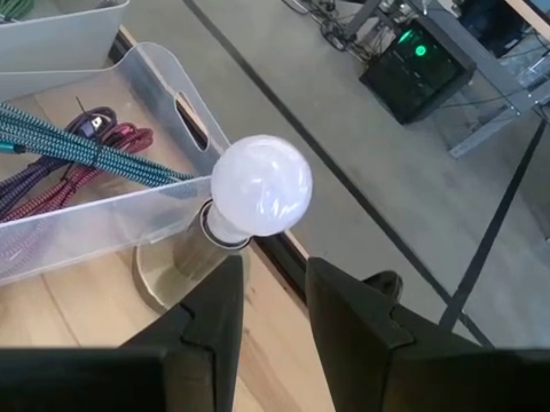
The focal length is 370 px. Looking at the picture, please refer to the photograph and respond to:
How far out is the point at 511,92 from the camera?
251.7cm

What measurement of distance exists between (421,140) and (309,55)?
962 millimetres

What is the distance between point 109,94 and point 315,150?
5.572 ft

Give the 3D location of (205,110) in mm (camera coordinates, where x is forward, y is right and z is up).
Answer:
(274, -52, 71)

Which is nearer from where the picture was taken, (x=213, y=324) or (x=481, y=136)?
(x=213, y=324)

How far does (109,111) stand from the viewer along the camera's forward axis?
31.0 centimetres

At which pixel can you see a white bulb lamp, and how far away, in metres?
(260, 188), 0.200 metres

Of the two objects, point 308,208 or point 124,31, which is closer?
point 124,31

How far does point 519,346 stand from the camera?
201.6 centimetres

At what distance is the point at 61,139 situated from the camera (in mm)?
259

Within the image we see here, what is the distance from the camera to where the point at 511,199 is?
2.919 m

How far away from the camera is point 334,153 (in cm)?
206.7

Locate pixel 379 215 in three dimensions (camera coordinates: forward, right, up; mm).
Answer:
(1978, 533, -50)

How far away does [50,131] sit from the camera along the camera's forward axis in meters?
0.257

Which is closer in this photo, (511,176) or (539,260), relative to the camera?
(539,260)

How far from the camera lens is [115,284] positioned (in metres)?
0.268

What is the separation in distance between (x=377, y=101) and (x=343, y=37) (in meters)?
0.608
